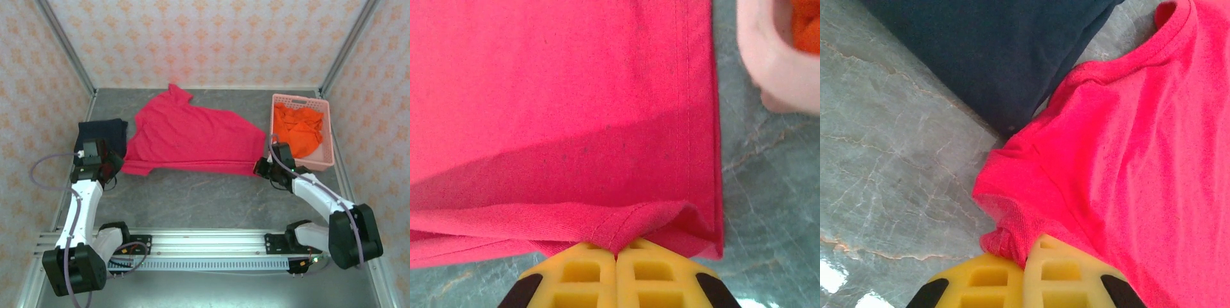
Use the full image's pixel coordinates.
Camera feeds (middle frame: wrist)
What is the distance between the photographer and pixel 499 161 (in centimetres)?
20.8

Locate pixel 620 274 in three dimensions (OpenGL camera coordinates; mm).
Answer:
(1, -31, -63)

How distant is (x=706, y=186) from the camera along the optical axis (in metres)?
0.131

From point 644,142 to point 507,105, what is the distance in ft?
0.414

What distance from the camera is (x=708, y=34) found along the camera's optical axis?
13.3cm

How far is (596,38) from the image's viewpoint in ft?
0.549

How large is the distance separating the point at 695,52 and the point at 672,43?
1.5cm

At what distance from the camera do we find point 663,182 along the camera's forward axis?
14.2cm

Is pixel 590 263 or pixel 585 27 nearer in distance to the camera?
pixel 590 263

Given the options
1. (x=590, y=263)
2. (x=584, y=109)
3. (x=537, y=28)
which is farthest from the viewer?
(x=537, y=28)

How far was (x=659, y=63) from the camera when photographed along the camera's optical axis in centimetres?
14.6

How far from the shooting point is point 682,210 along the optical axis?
0.383ft

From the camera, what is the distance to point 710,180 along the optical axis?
0.427ft

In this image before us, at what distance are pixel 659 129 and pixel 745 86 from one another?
49 mm

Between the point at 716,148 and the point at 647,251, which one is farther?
the point at 716,148

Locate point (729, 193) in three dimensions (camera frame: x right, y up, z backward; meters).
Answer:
(0.057, -0.021, -0.127)

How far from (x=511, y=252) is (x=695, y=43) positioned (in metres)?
0.190
